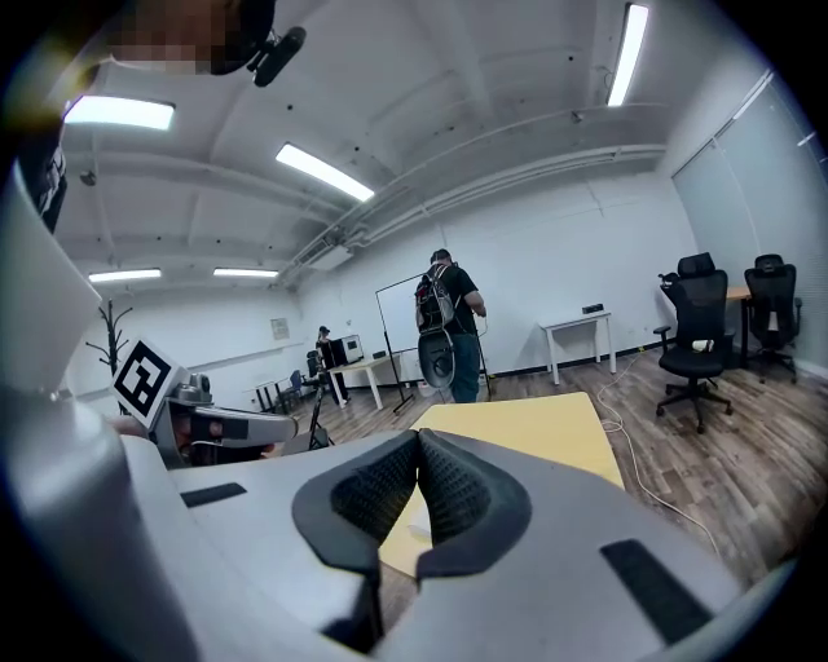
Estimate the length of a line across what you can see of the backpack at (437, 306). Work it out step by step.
Real span ≈ 48.7 cm
Edge pixels: (429, 272), (442, 328)
Span in pixels = sqrt((442 - 429)^2 + (328 - 272)^2) = 57 px
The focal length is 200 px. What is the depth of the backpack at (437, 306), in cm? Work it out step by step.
Distance from the camera = focal length * real span / span in pixels = 200 * 48.7 / 57 = 170.9 cm
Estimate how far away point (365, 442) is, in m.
0.089
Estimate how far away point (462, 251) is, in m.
3.086
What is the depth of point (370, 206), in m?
3.079
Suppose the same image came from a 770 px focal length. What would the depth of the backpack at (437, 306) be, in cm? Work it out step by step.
Distance from the camera = focal length * real span / span in pixels = 770 * 48.7 / 57 = 657.9 cm
